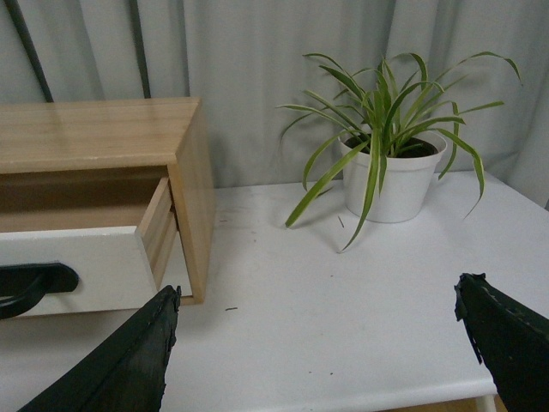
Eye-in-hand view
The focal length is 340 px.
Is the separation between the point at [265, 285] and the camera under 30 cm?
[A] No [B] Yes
[A]
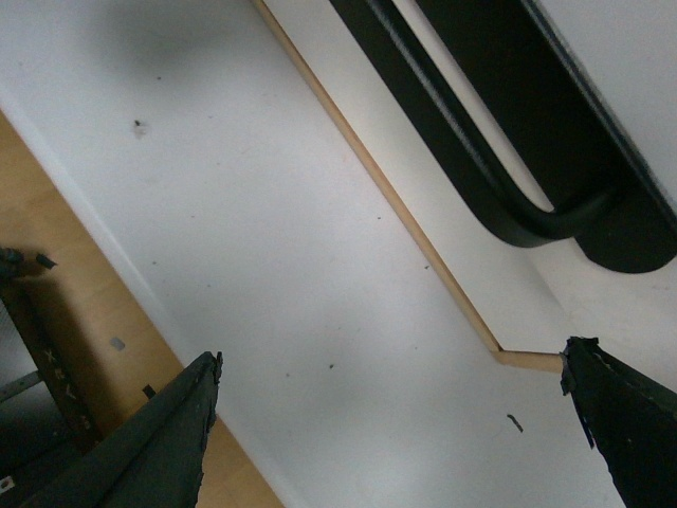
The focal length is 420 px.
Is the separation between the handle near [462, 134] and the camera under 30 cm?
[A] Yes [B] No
[A]
